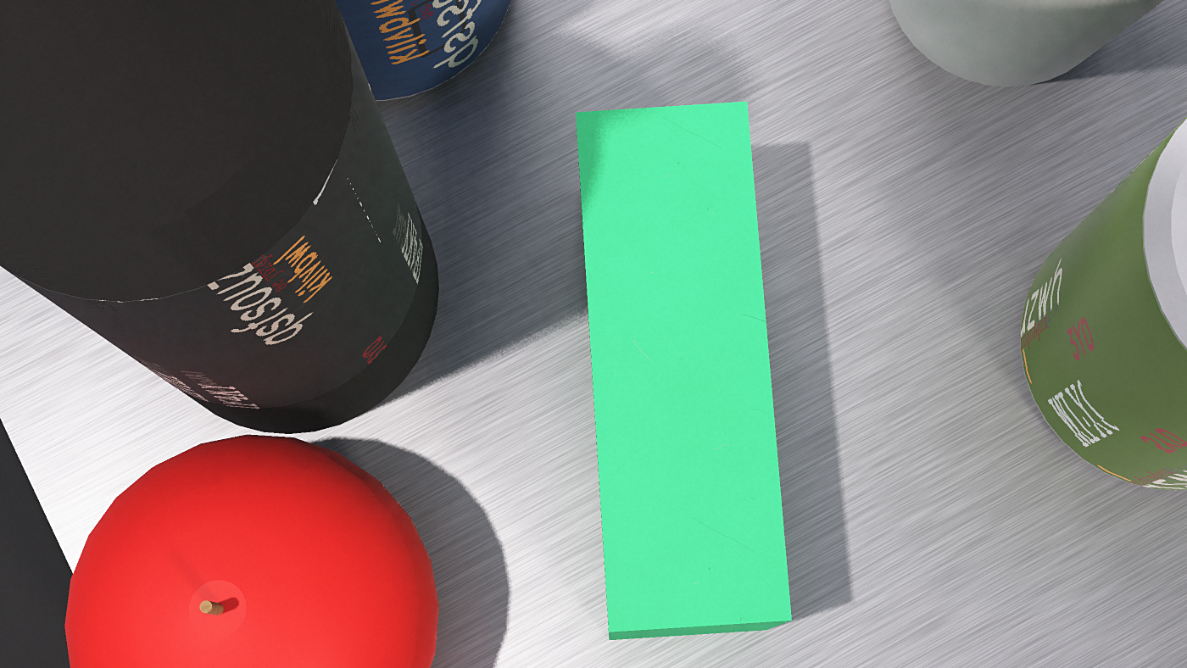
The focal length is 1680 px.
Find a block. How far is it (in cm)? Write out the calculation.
Position in the image: (681, 373)
Endpoints: (666, 107), (700, 633)
Span in pixels = sqrt((700 - 666)^2 + (633 - 107)^2) = 527 px
True span: about 11.8 cm
Depth = focal length * true span / span in pixels = 1680 * 11.8 / 527 = 37.6 cm
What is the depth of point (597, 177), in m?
0.381
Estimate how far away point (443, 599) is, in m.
0.421
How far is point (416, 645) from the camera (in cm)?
36.8
